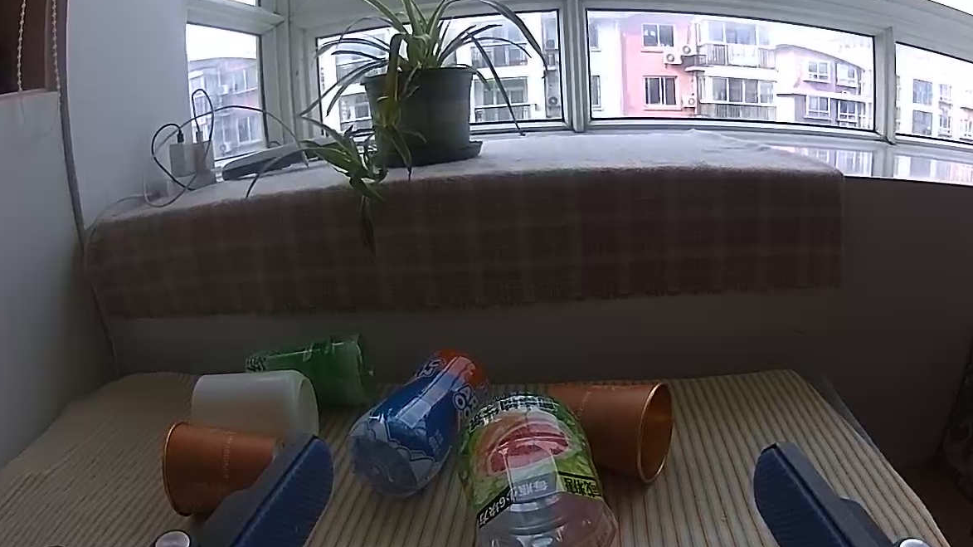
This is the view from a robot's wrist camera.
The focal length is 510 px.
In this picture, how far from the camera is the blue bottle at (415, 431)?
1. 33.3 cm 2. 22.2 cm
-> 1
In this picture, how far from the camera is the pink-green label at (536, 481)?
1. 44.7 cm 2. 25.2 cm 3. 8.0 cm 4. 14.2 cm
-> 2
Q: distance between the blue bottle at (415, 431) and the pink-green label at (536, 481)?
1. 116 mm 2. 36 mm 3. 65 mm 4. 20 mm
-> 1
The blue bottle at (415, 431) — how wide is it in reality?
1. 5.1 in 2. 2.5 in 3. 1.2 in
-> 2
